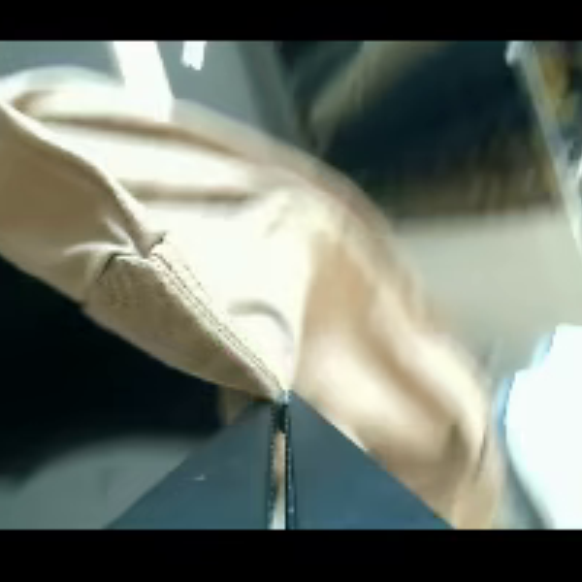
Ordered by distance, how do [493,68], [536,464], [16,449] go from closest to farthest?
[16,449]
[536,464]
[493,68]

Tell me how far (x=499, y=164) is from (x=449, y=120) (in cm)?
11.9

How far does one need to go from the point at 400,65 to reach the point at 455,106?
0.362 feet

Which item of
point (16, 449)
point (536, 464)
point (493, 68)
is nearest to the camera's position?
point (16, 449)

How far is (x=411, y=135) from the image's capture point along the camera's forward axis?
3.920 ft

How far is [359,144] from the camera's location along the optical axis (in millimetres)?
1303

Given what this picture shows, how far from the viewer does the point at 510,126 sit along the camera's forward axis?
107.6cm

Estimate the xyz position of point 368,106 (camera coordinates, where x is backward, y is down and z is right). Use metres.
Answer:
(-1.222, -0.322, 0.134)

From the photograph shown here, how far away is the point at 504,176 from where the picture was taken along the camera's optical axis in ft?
3.928

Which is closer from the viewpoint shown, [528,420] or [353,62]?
[528,420]

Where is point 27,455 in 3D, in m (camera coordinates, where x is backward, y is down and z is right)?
(-0.324, 0.077, -0.124)

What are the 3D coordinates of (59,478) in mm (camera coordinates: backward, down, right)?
(-332, 90, -111)

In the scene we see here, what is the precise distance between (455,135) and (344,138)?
0.249 m

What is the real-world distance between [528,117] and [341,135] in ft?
1.229

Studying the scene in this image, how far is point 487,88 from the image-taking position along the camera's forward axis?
1.041 m

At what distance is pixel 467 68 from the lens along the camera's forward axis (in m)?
1.038

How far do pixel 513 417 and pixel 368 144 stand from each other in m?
0.730

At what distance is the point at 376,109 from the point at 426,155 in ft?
0.384

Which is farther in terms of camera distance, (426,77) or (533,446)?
(426,77)

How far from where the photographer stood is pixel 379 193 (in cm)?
135.2

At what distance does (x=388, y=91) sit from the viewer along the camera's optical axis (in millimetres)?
1164

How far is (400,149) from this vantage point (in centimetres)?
124.1

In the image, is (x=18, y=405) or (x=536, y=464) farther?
(x=536, y=464)
